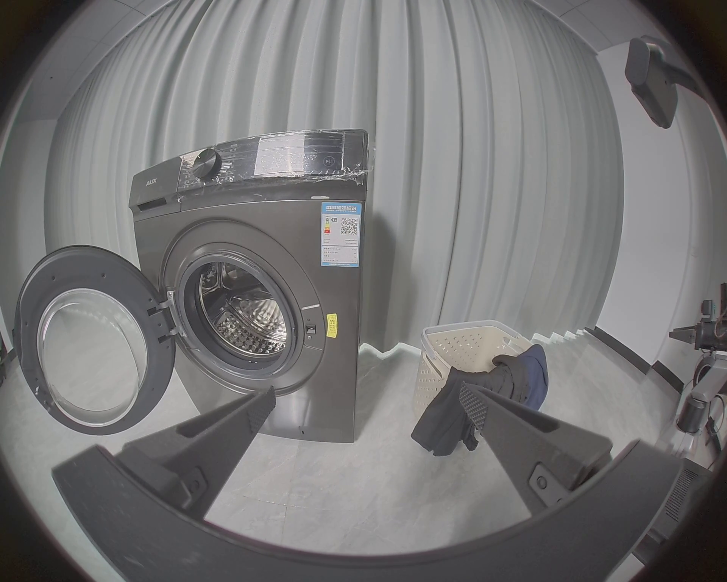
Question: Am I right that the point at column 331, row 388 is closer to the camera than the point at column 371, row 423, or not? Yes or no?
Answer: Yes.

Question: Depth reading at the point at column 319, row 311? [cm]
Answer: 38.5 cm from the camera.

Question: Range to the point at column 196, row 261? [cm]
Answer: Roughly 34.3 cm.

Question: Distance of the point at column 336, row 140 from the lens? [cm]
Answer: Around 27.3 cm.

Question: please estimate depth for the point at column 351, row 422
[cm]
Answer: It's about 50.4 cm away.

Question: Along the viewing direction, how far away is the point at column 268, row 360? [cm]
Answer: It's about 49.0 cm away.

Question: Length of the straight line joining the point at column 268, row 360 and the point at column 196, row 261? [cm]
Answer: 30.9 cm

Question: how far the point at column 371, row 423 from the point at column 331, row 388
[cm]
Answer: That's roughly 34.1 cm.

